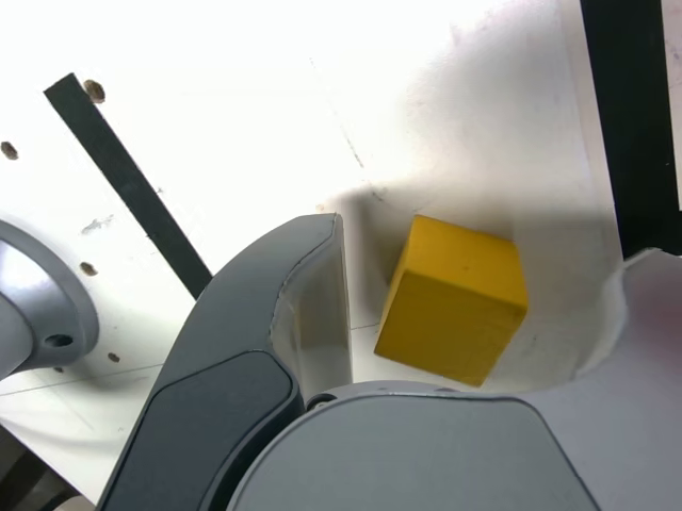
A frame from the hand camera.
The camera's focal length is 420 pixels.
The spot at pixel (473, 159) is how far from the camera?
5.7 inches
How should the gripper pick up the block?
Grip it gently on opposite sides.
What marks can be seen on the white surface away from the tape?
The white surface has thin dark scratches, scuffs and a few small round holes.
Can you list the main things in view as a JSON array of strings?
["yellow block", "grey gripper", "black strips", "white surface", "rounded grey object"]
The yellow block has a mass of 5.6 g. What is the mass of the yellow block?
The yellow block has a mass of 5.6 g.
